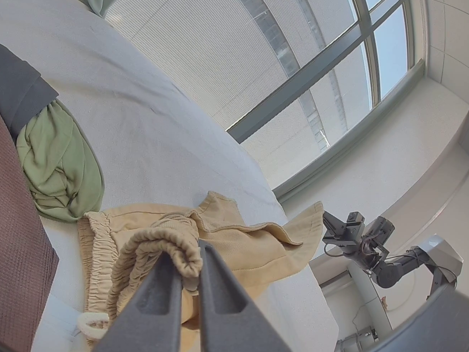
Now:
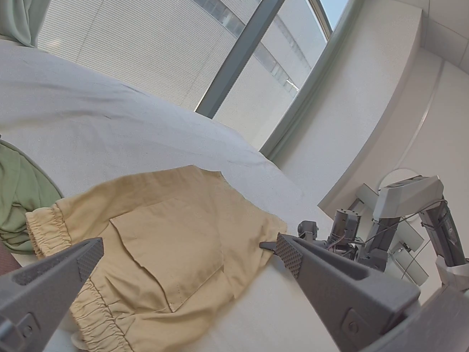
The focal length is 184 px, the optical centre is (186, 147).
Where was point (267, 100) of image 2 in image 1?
[296, 144]
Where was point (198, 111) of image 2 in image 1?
[229, 132]
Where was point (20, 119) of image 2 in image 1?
[77, 84]
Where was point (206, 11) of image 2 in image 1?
[270, 41]
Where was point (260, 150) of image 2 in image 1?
[274, 190]
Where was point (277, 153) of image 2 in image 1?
[289, 198]
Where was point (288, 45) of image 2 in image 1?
[335, 99]
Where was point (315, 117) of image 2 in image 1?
[335, 177]
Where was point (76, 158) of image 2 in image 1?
[119, 142]
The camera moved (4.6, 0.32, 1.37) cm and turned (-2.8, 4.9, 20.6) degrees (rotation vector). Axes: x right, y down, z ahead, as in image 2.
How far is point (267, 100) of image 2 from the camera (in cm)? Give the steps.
Match in image 1: (296, 144)
Lens distortion: too large to triangulate
Estimated depth ≈ 170.9 cm
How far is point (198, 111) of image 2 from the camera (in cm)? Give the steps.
Match in image 1: (229, 132)
Lens distortion: small
Without the rotation = (229, 132) rotated by (2.8, -4.9, -20.6) degrees = (204, 112)
Shift in x = 204 - 198 = 6 px, too small to triangulate
Estimated depth ≈ 149.3 cm
